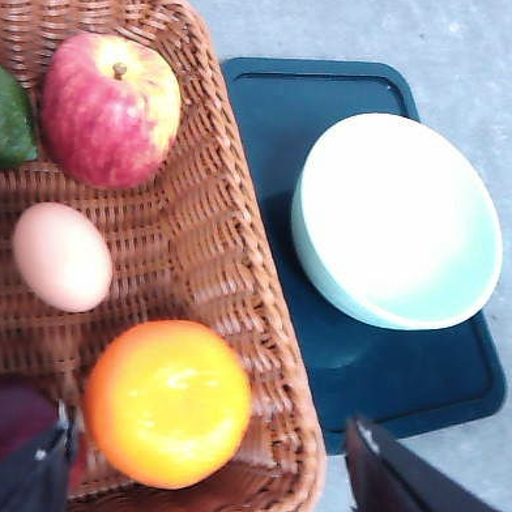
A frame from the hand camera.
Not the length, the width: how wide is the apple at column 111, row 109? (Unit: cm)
Best guess: 6.8 cm.
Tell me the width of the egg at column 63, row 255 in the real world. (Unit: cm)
Approximately 5.8 cm.
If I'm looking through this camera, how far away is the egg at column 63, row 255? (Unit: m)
About 0.282 m.
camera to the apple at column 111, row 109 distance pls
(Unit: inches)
It's roughly 11.1 in from the lens.
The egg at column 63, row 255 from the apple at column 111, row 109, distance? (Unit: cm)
Roughly 7.3 cm.
